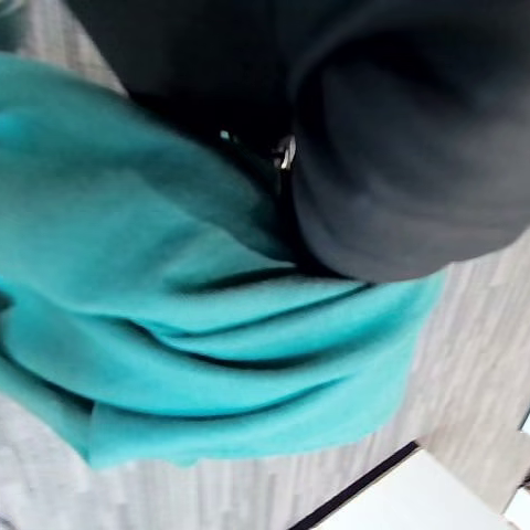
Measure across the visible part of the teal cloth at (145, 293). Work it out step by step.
True size ~ 8.4 cm
Edge pixels: (75, 448), (211, 149)
Size in the image = sqrt((211 - 75)**2 + (448 - 149)**2) = 328 px
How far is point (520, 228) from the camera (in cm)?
6.5
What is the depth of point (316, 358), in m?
0.08
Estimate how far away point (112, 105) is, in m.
0.07
